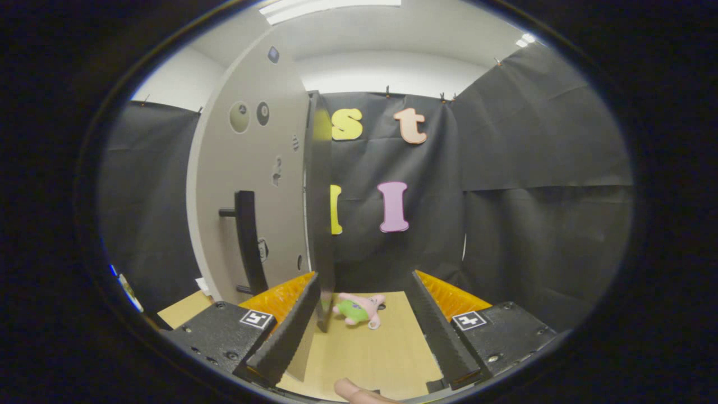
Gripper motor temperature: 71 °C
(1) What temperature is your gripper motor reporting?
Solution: 71 °C
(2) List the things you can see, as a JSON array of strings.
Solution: ["grey door", "black handle", "stickers", "plush toy", "colourful letters", "black backdrop", "wooden surface", "gripper jaws", "fingertip"]
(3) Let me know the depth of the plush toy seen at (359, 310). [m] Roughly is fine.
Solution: 0.63m.
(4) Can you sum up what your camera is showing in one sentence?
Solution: A two-jawed gripper with orange inner tips faces a grey door with a black handle, a small plush toy on a wooden surface, and colourful letters on a black backdrop.
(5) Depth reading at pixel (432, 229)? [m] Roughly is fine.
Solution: 1.06m.
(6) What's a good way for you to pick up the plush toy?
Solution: Squeeze it gently around its body.
